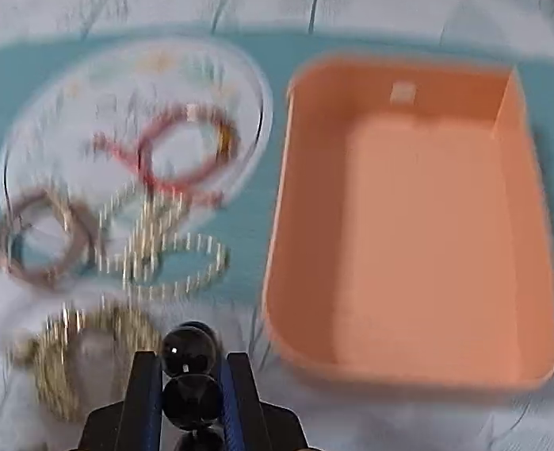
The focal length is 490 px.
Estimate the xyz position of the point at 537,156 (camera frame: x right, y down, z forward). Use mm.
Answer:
(168, -45, 276)

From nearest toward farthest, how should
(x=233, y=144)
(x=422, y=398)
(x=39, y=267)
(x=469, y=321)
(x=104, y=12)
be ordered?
(x=422, y=398) < (x=469, y=321) < (x=39, y=267) < (x=233, y=144) < (x=104, y=12)

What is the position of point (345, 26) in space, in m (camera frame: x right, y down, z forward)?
(0.058, -0.154, 0.356)

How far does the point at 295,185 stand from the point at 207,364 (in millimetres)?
145

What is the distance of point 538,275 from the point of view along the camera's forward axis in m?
0.205

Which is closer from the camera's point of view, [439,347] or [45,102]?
[439,347]

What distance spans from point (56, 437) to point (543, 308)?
24.3 cm

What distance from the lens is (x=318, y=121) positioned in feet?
0.943

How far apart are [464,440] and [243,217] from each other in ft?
0.542

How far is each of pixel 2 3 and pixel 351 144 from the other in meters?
0.468

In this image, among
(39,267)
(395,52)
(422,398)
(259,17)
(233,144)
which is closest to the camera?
(422,398)

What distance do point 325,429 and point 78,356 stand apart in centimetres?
13.3

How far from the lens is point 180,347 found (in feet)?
0.375

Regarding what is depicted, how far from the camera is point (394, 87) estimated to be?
0.921 ft

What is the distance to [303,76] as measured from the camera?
261 mm

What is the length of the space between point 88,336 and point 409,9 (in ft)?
1.115

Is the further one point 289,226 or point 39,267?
point 39,267

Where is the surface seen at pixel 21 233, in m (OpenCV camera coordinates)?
(-0.165, 0.004, 0.284)

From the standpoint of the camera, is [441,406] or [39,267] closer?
[441,406]

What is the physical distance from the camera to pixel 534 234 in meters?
0.215

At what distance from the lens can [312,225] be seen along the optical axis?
0.851ft

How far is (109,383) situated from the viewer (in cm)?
22.7

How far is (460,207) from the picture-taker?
0.261m
